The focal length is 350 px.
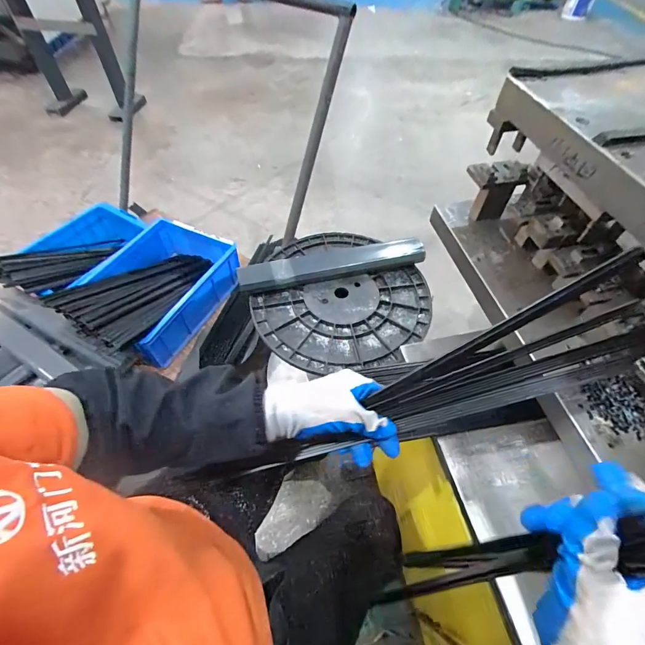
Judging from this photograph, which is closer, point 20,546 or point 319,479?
point 20,546

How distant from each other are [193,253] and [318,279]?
637 millimetres

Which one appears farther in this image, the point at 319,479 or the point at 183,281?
the point at 183,281

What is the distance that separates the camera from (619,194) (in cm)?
38.2

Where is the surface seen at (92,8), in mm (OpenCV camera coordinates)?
(-1218, -1657, 1872)

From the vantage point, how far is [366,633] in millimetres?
799

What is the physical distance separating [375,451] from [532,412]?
0.621 m

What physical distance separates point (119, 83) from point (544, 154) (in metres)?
2.645

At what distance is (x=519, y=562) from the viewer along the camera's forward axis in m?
0.301

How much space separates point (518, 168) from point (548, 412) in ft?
1.293

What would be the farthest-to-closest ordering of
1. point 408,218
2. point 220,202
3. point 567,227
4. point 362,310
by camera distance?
point 220,202 → point 408,218 → point 362,310 → point 567,227

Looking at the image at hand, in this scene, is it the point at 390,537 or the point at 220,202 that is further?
the point at 220,202

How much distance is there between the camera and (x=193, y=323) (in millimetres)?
1201

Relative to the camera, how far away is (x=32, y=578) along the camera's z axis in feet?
0.579

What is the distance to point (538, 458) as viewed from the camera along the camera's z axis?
50.8 centimetres

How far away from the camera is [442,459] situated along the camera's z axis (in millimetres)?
511

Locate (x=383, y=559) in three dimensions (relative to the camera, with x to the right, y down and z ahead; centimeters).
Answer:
(9.0, 35.3, 52.6)

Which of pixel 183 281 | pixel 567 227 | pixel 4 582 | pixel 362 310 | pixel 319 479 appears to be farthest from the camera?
pixel 183 281

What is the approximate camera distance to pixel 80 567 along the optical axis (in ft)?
0.638

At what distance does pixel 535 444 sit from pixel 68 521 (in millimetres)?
561

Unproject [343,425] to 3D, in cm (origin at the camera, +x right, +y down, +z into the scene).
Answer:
(2.1, 10.4, 35.7)

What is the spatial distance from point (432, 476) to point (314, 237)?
79.0 cm

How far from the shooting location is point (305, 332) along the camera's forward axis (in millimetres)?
902
